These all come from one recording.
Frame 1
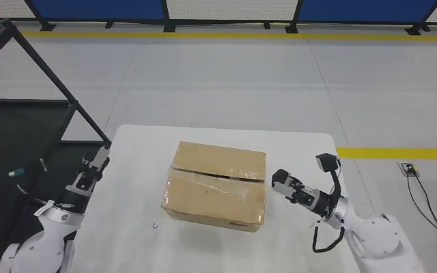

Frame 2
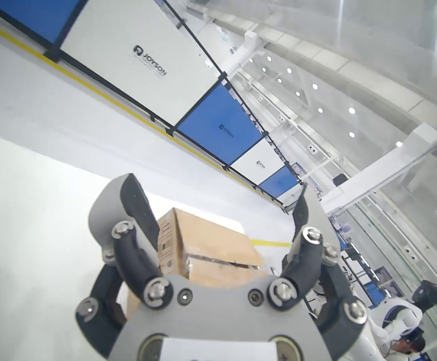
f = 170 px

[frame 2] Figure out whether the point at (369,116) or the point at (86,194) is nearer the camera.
the point at (86,194)
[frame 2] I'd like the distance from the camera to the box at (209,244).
1.2 feet
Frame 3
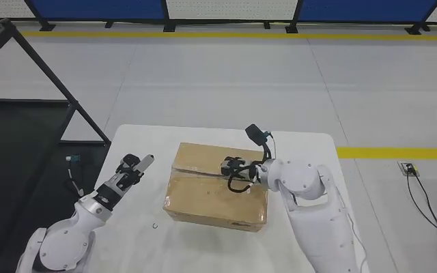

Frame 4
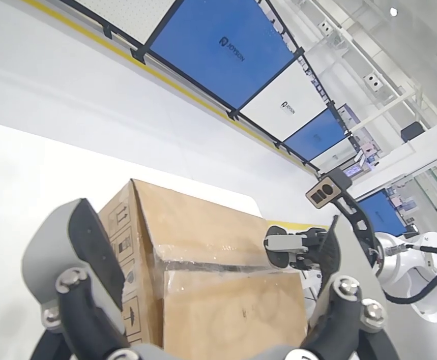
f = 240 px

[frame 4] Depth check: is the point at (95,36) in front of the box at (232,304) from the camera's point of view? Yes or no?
no
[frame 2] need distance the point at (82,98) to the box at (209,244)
6.6 feet
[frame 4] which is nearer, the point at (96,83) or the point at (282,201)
the point at (96,83)
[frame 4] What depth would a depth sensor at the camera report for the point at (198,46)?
8.3 feet
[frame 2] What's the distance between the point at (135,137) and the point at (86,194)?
5.6 feet
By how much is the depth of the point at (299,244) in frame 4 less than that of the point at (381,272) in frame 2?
18.7 feet
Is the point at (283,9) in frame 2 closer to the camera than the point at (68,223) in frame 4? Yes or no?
no
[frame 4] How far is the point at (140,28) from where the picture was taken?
7.2 feet
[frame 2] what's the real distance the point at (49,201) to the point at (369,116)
32.5 feet
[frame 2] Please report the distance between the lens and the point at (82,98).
5.2 feet
